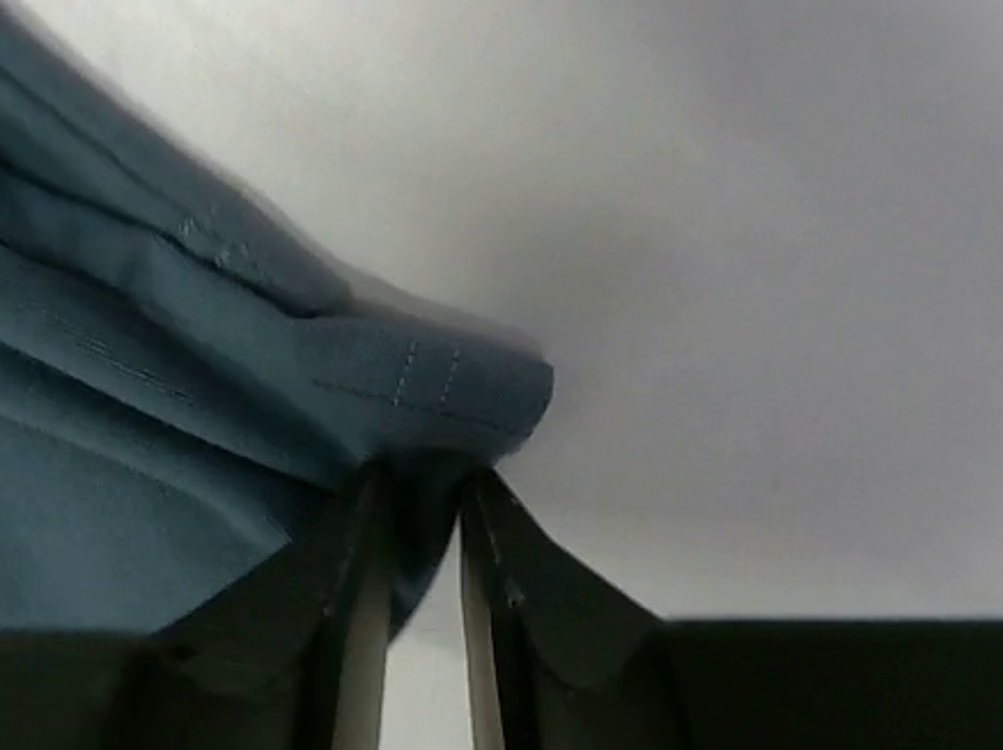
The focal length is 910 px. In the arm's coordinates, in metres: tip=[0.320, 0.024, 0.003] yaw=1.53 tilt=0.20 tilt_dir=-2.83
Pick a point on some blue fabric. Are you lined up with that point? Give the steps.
Blue fabric: pixel (26, 381)
Where the gripper would land: (423, 482)
Error right in the picture: about -0.059 m
Error up in the picture: about 0.023 m
Picture right, in the arm's axes = (cos(yaw), sin(yaw)) = (cos(1.53), sin(1.53)) = (0.041, 0.999)
Picture up, in the arm's axes = (-sin(yaw), cos(yaw)) = (-0.999, 0.041)
Move = error right * picture right + error up * picture up = -0.059 * (0.041, 0.999) + 0.023 * (-0.999, 0.041) = (-0.025, -0.058) m
Goal = tip + move = (0.320, 0.024) + (-0.025, -0.058) = (0.295, -0.034) m
Length of the move = sqrt((-0.025)^2 + (-0.058)^2) = 0.063 m
Lined up (within 0.02 m)? 0.063 >= 0.02, so no
